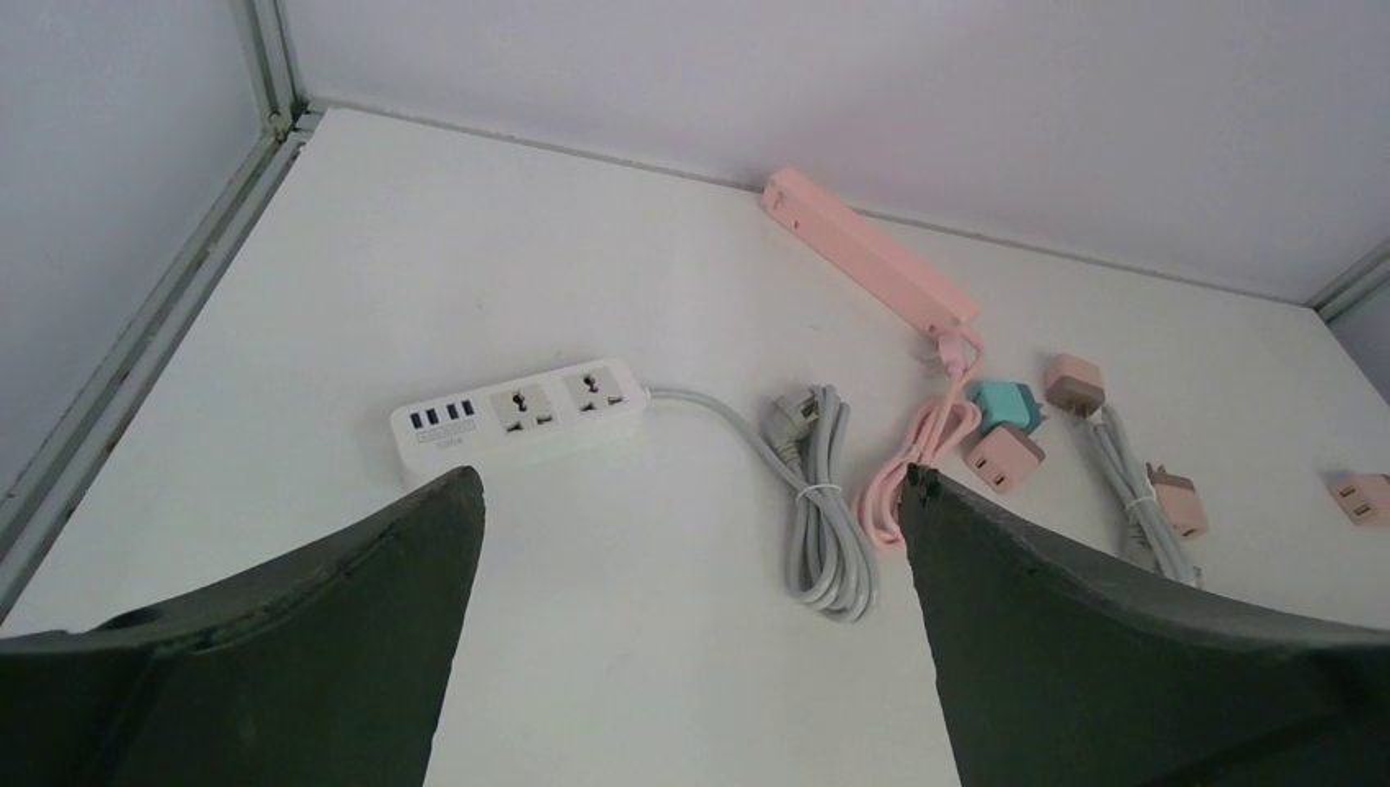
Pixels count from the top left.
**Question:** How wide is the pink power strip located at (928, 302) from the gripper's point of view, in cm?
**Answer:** Just about 4.7 centimeters.

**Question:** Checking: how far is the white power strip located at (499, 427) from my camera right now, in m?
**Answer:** Roughly 0.436 meters from the viewpoint.

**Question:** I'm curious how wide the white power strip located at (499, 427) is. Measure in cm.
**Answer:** Best guess: 5.5 centimeters.

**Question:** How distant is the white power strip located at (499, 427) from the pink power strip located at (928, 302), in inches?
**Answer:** Estimated: 15.0 inches.

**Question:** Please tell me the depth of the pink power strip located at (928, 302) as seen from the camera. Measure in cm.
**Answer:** Looks like 61.0 centimeters.

